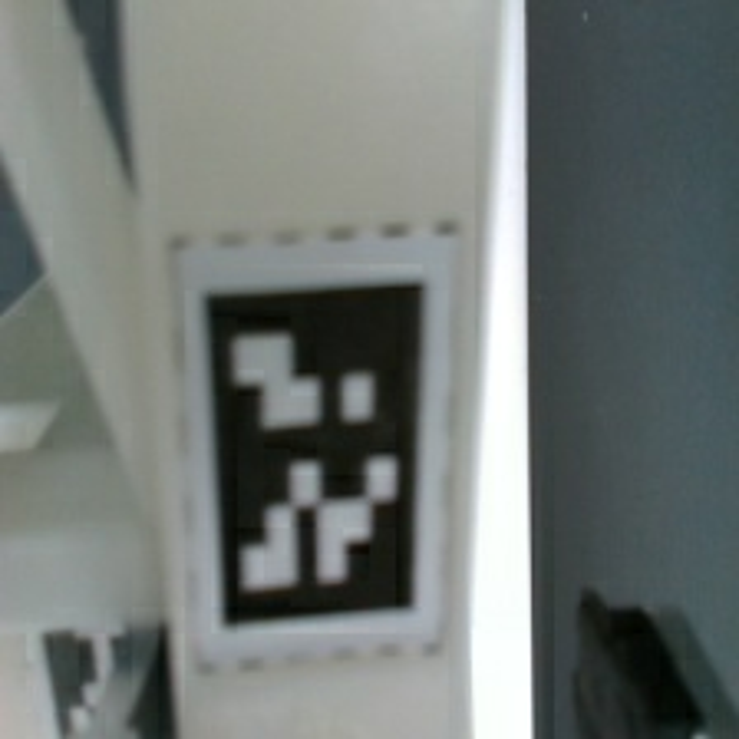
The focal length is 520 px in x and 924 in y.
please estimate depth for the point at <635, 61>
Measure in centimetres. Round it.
16
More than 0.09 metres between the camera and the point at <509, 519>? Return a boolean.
True
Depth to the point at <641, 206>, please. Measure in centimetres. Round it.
17
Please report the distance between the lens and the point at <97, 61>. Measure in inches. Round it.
6
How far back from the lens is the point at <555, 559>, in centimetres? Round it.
20
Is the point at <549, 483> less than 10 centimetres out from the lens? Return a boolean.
False
